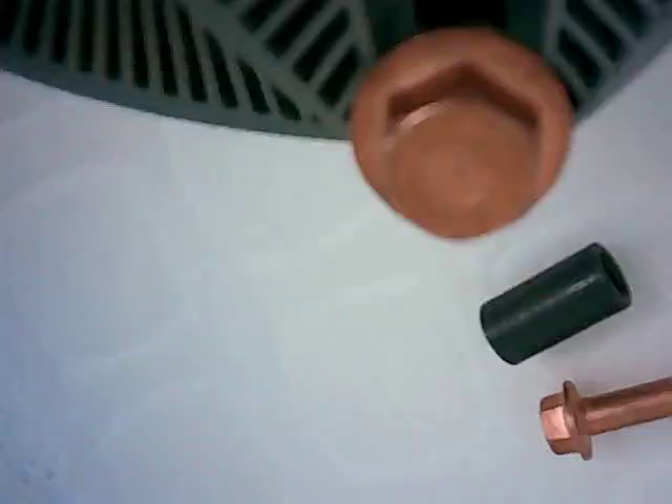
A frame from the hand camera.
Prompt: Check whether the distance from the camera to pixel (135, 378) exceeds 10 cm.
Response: Yes.

